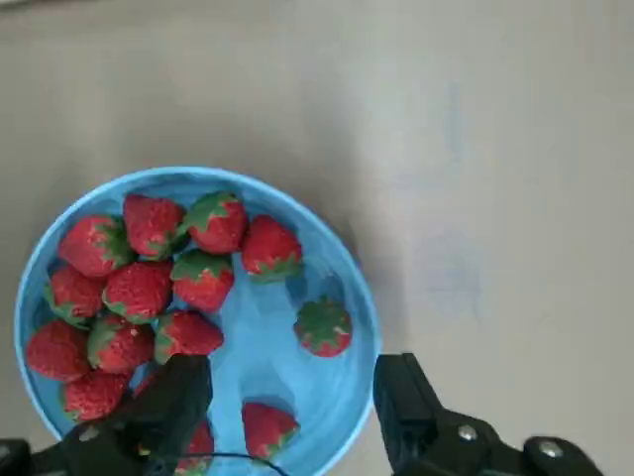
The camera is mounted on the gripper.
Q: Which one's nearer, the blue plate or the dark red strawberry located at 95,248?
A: The dark red strawberry
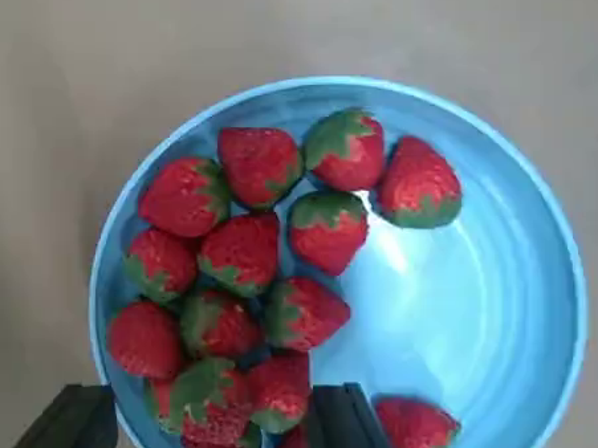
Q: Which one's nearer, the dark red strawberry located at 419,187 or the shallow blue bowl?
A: The dark red strawberry
